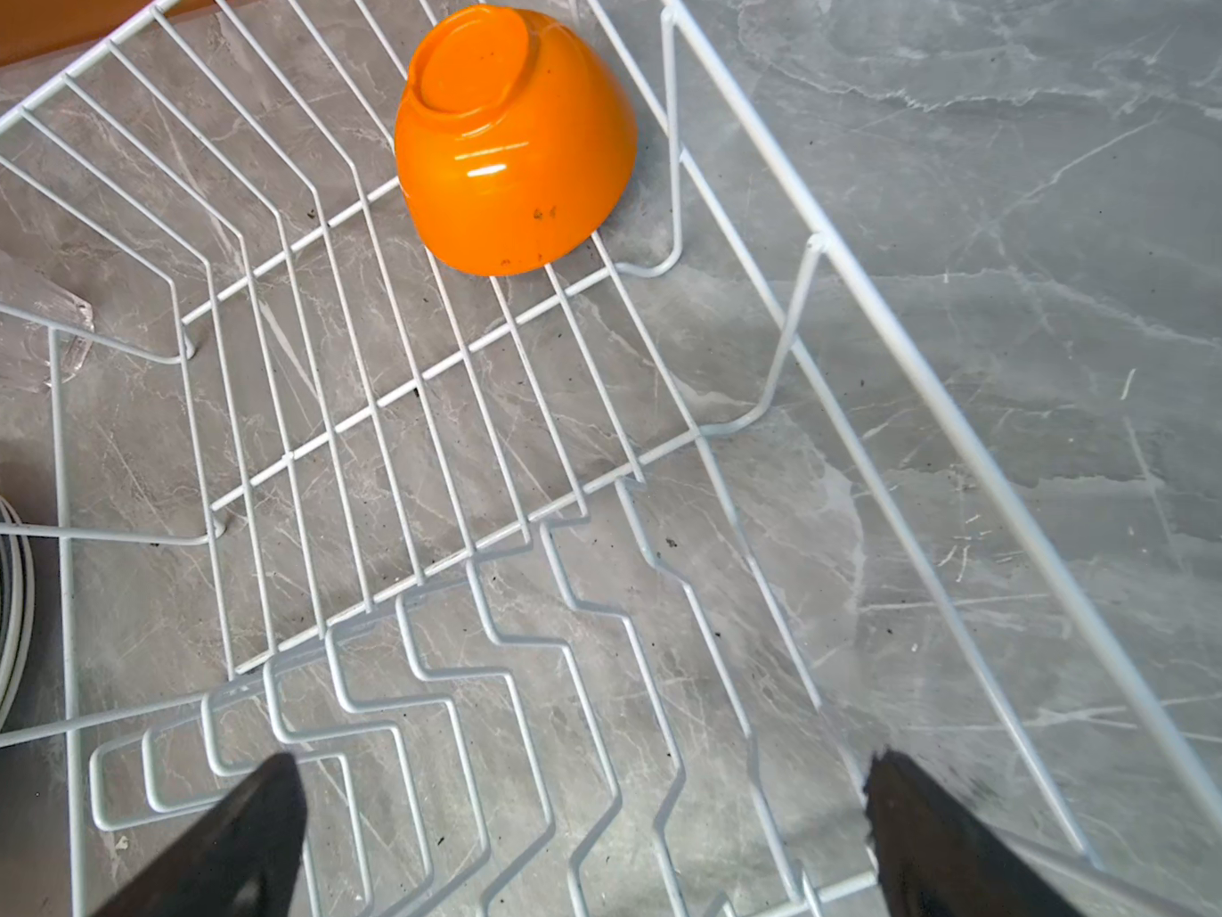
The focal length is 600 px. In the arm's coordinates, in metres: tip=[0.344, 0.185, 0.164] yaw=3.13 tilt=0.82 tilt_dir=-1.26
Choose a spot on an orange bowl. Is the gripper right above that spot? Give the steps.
Orange bowl: pixel (512, 114)
Spot straight below the gripper: (701, 699)
Gap right in the image ≈ -0.051 m
Gap up in the image ≈ 0.205 m
Image right, in the arm's axes = (cos(yaw), sin(yaw)) = (cos(3.13), sin(3.13)) = (-1.000, 0.012)
Image up, in the arm's axes = (-sin(yaw), cos(yaw)) = (-0.012, -1.000)
Move = gap right × image right + gap up × image up = -0.051 × (-1.000, 0.012) + 0.205 × (-0.012, -1.000) = (0.049, -0.206) m
Goal = tip + move = (0.344, 0.185) + (0.049, -0.206) = (0.393, -0.021) m
Distance to move = √(0.049² + (-0.206)²) = 0.212 m
Lined up (within 0.02 m)? 0.212 ≥ 0.02, so no
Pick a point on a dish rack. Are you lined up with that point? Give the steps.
Dish rack: pixel (257, 299)
Spot straight below the gripper: (701, 699)
Gap right in the image ≈ -0.248 m
Gap up in the image ≈ 0.202 m
Image right, in the arm's axes = (cos(yaw), sin(yaw)) = (cos(3.13), sin(3.13)) = (-1.000, 0.012)
Image up, in the arm's axes = (-sin(yaw), cos(yaw)) = (-0.012, -1.000)
Move = gap right × image right + gap up × image up = -0.248 × (-1.000, 0.012) + 0.202 × (-0.012, -1.000) = (0.246, -0.205) m
Goal = tip + move = (0.344, 0.185) + (0.246, -0.205) = (0.590, -0.020) m
Distance to move = √(0.246² + (-0.205)²) = 0.320 m
Lined up (within 0.02 m)? 0.320 ≥ 0.02, so no
